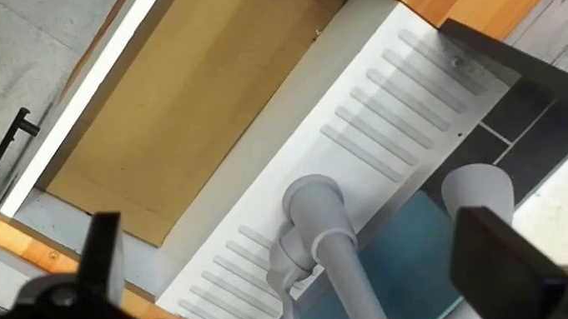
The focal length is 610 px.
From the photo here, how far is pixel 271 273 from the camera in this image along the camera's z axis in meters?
0.489

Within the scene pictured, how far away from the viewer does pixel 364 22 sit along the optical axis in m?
0.509

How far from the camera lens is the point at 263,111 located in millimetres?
590

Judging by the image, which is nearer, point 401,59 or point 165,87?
point 401,59

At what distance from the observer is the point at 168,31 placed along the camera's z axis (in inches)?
21.14

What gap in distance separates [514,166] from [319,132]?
0.141 m

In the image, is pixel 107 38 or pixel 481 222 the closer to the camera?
pixel 481 222

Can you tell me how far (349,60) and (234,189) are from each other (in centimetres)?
14.5

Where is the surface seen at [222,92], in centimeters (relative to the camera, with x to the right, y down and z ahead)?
(-5.9, -6.3, 57.5)

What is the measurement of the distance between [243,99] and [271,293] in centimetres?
18.3

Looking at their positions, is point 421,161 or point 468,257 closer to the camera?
point 468,257

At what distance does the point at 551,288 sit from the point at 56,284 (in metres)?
0.098

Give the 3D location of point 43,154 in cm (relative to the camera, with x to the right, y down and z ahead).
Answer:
(-19.9, -0.4, 48.5)

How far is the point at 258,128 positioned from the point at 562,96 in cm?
27.8

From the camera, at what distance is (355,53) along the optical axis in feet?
1.599

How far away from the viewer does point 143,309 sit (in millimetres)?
540

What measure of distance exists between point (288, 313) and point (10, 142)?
54.0cm

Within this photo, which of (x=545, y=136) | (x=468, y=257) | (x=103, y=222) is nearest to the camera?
(x=103, y=222)

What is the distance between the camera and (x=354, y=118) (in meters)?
0.504

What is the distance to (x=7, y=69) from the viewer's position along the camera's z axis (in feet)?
3.237

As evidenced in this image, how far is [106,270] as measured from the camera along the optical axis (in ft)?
0.396

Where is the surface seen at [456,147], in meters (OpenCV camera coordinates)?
(0.138, -0.009, 0.529)

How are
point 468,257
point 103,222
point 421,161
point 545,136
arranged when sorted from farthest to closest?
point 421,161
point 545,136
point 468,257
point 103,222
